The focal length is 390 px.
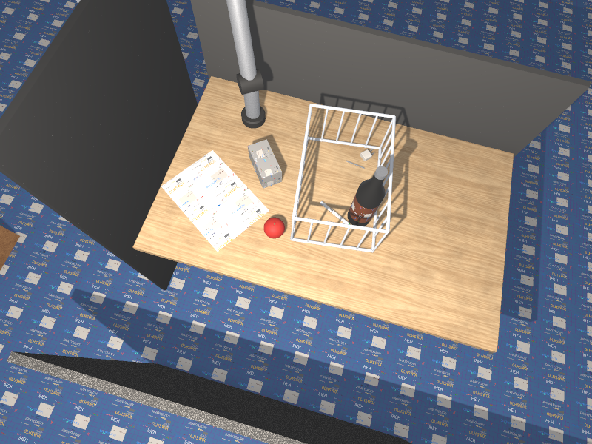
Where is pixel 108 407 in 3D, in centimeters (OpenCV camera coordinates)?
(-82.6, 81.6, 172.0)

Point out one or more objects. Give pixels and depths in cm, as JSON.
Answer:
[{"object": "bottle", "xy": [368, 198], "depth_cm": 106.8}, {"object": "box", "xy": [265, 163], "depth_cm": 123.6}]

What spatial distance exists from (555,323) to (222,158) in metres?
1.80

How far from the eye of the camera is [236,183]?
1.29 metres

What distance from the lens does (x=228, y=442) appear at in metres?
1.69

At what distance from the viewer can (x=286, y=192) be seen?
1.28m

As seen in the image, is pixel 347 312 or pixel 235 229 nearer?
pixel 235 229

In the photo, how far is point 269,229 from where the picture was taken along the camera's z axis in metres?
1.18

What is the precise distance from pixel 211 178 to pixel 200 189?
51mm

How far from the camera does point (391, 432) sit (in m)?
1.73

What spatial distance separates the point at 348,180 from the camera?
1310mm

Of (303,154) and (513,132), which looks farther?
(513,132)

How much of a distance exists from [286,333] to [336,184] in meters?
0.88

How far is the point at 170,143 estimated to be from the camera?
4.960 ft

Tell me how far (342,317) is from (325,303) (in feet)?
2.58

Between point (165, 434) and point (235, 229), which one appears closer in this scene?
point (235, 229)

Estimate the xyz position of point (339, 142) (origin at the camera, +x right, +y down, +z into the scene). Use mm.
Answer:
(150, -275, 1350)

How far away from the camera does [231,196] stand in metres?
1.27
